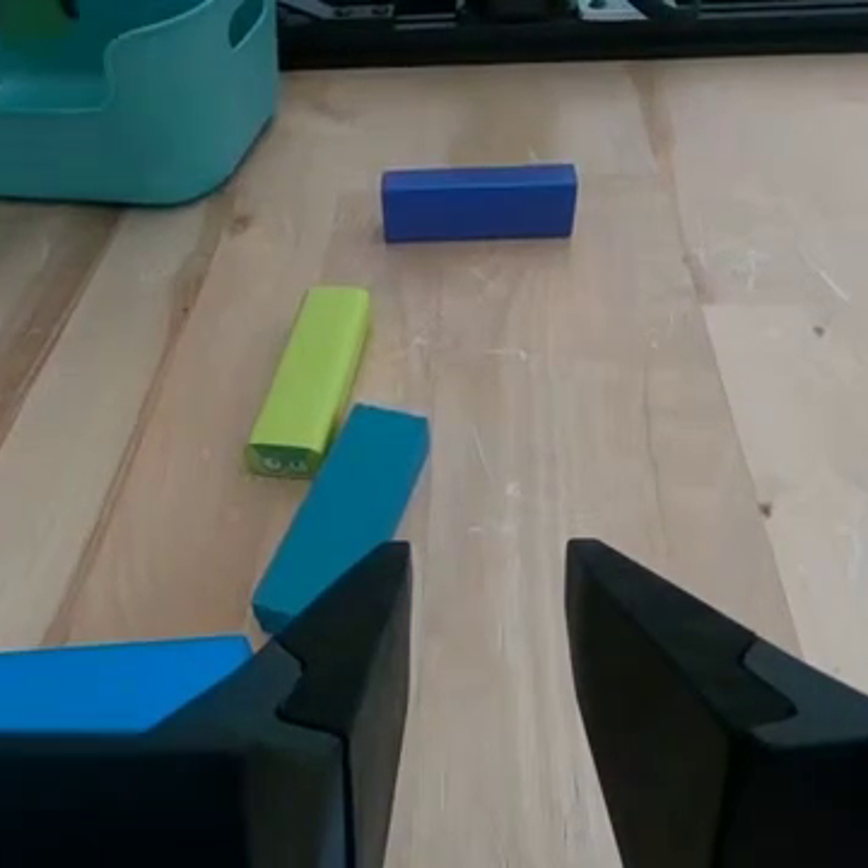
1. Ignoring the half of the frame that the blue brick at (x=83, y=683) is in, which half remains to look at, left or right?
right
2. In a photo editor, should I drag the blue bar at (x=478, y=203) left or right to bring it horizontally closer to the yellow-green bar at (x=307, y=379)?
left
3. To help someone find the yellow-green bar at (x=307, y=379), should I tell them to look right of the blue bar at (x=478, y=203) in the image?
no
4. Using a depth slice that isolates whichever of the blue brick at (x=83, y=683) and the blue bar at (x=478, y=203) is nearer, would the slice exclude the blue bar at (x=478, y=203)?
yes
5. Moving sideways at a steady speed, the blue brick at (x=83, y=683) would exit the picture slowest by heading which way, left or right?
right
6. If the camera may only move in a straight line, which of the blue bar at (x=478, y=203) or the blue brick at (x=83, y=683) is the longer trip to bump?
the blue bar
